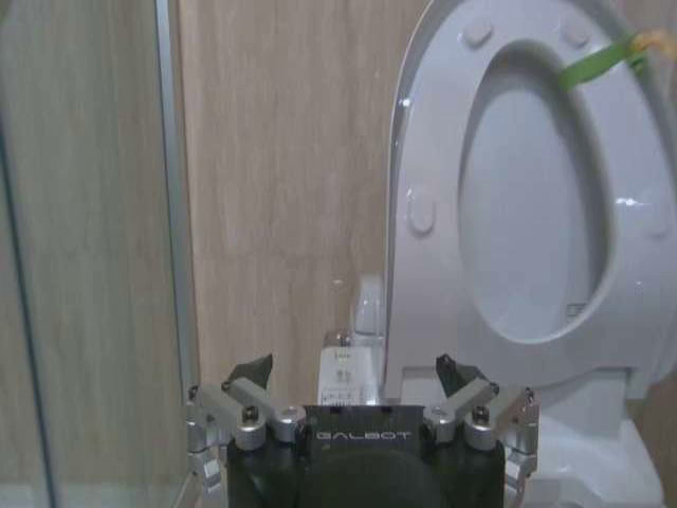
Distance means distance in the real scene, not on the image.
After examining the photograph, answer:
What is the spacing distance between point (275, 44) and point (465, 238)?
52.2 cm

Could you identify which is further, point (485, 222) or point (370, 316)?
point (370, 316)

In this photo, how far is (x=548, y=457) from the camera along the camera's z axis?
482 mm

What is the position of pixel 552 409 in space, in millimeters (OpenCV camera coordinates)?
(313, 164, 500)

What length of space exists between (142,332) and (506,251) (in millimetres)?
747

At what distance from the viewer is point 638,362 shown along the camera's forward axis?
0.47 metres

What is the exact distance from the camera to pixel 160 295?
2.484 ft

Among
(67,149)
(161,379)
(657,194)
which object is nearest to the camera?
(657,194)

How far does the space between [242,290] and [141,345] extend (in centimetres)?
23.7

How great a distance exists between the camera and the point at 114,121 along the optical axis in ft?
2.29

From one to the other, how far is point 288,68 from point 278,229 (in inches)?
10.57

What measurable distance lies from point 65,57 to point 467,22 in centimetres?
75.8

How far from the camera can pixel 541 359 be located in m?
0.48

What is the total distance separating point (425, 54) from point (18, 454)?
1.17 metres

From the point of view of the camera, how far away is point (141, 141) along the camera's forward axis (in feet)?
2.32

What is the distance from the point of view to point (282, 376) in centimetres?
82.9

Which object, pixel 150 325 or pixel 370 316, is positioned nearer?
pixel 370 316

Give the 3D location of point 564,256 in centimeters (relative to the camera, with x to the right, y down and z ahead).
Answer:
(33.4, -0.3, 50.6)

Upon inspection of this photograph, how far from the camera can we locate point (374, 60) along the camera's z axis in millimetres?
755

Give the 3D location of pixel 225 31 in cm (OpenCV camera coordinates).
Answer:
(-24.8, -37.5, 75.5)

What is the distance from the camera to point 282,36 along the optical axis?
2.466ft

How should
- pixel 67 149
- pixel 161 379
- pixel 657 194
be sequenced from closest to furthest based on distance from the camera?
pixel 657 194, pixel 67 149, pixel 161 379
